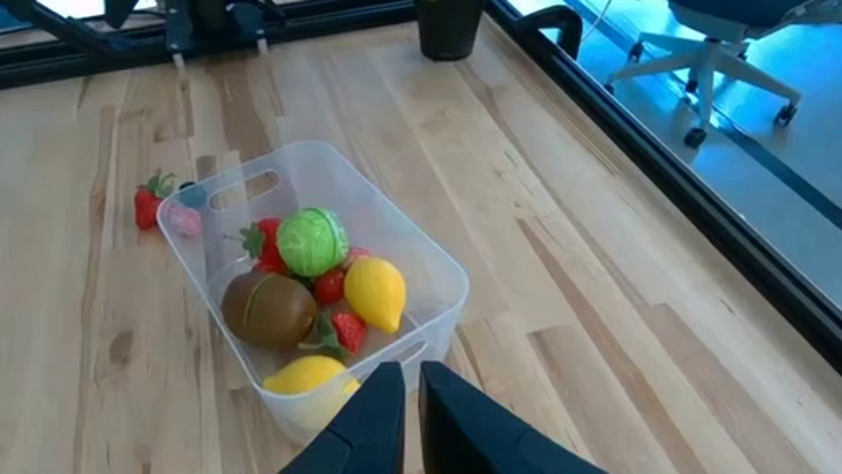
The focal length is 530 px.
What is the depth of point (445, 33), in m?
0.621
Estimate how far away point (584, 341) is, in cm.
38.0
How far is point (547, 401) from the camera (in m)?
0.352
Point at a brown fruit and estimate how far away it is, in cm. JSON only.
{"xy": [266, 302], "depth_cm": 35.3}
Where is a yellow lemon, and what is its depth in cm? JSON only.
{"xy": [375, 283], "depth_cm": 32.9}
